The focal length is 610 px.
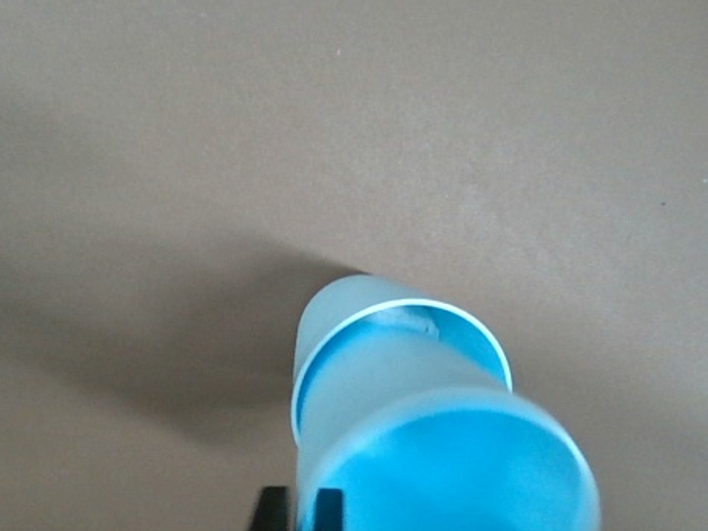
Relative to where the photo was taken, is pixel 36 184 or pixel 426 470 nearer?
pixel 426 470

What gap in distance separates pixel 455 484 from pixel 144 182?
167mm

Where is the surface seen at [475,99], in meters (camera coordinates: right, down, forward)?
(0.053, -0.072, 0.273)

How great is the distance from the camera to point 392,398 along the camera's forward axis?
154mm

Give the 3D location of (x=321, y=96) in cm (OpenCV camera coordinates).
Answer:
(-1.3, -7.0, 25.8)

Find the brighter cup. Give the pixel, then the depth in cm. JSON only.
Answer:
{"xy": [461, 481], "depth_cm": 19.6}

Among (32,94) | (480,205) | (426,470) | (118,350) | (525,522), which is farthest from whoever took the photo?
(480,205)

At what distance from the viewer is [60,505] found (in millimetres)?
263

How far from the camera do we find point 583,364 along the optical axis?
1.025ft

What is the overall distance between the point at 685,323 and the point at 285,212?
0.721ft

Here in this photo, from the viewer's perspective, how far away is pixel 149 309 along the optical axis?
25.6 centimetres

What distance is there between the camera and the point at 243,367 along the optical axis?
27.0 centimetres

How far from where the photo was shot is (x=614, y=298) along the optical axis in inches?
12.17

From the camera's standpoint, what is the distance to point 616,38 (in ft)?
0.930

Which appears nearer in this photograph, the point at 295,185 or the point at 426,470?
the point at 426,470

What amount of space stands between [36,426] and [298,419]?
123 millimetres

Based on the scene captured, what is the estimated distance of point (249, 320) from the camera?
0.877 ft

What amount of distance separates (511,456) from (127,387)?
16.6cm

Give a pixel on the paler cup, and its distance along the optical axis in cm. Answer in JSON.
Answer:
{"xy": [345, 318], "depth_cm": 22.0}
